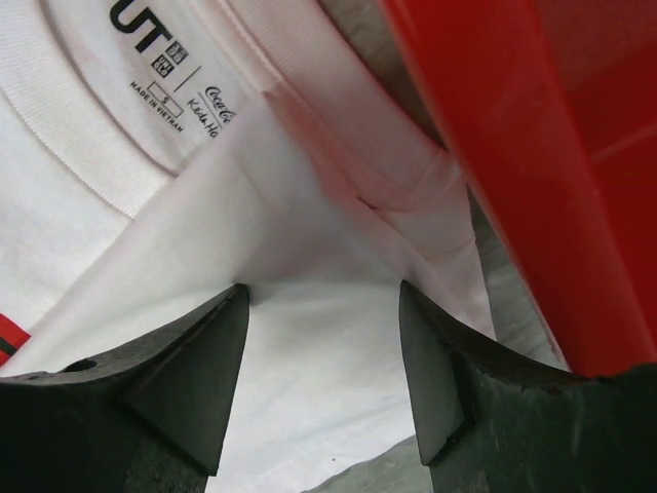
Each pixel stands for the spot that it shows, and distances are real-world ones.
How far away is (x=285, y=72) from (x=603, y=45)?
90 millimetres

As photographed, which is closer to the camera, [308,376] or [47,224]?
[47,224]

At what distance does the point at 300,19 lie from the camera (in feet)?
0.367

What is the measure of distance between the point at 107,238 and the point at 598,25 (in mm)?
169

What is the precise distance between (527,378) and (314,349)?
0.368 ft

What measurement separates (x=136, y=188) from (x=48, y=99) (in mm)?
35

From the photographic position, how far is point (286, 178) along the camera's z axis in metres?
0.131

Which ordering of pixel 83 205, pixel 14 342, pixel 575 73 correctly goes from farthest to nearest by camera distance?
pixel 14 342 > pixel 83 205 > pixel 575 73

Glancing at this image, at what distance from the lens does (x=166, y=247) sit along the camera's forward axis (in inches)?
5.62

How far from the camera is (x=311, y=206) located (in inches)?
5.29

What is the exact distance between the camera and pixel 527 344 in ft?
0.549

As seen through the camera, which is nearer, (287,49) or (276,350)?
(287,49)

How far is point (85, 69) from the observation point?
0.118 meters

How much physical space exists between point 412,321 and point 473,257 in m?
0.043

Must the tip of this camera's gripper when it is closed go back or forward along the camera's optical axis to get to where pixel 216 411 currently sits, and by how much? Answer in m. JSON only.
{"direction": "back", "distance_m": 0.040}

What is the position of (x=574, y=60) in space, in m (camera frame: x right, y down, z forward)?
(0.068, -0.052, 0.113)

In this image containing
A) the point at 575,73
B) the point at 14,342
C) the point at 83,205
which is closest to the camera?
the point at 575,73

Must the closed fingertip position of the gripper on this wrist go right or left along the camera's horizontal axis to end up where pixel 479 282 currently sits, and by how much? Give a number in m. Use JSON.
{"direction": "right", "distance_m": 0.060}

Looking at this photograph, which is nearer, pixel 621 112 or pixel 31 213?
pixel 621 112

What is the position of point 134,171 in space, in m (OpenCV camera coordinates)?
(-0.067, -0.024, 0.132)

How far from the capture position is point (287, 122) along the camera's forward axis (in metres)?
0.125

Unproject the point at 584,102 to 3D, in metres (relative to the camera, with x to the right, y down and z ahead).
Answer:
(0.074, -0.042, 0.118)

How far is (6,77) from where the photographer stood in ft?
0.390

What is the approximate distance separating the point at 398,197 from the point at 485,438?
88mm

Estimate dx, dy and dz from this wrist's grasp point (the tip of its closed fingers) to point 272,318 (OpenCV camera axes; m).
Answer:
(-0.020, 0.011, 0.010)

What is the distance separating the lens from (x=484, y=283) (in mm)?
153

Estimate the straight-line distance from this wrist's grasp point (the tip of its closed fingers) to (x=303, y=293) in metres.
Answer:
0.008
